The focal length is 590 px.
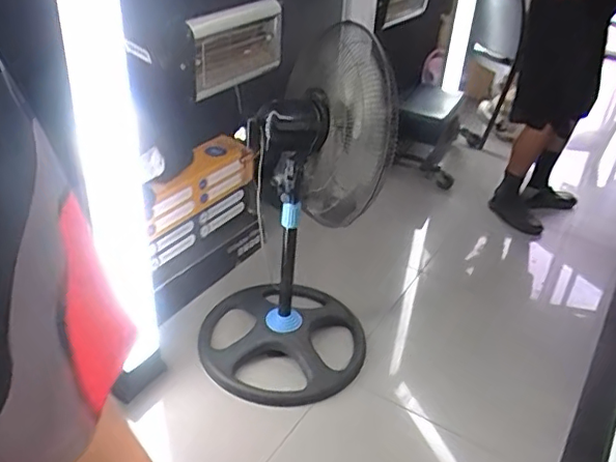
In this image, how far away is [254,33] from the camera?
1.74 meters

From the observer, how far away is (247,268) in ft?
5.92

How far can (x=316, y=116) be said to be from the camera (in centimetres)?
143.0

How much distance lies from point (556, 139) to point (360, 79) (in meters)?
1.13

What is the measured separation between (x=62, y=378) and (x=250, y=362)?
4.755ft

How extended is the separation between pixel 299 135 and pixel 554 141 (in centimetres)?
120.1

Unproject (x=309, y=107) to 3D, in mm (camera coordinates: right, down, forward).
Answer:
(4, -299, 1432)

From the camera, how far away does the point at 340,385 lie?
163.3 centimetres

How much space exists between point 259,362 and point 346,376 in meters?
0.25

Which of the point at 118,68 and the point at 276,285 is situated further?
the point at 276,285

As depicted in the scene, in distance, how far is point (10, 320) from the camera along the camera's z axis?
9.91 inches

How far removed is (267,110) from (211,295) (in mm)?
756

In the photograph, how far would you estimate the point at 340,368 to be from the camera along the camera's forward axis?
1690 mm

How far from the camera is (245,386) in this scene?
162.0 cm

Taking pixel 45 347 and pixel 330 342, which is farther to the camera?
pixel 330 342

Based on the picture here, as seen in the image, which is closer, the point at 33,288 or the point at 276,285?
the point at 33,288

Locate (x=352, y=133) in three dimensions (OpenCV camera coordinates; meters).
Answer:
(0.108, -0.239, 1.451)

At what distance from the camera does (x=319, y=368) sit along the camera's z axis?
5.391ft

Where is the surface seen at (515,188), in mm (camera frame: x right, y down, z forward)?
(869, -180, 2484)

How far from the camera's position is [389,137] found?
1278mm

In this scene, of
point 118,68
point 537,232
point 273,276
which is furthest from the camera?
point 537,232

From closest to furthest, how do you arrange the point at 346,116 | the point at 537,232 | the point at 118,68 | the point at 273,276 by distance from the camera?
the point at 118,68 < the point at 346,116 < the point at 273,276 < the point at 537,232

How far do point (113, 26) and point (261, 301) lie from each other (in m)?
0.93
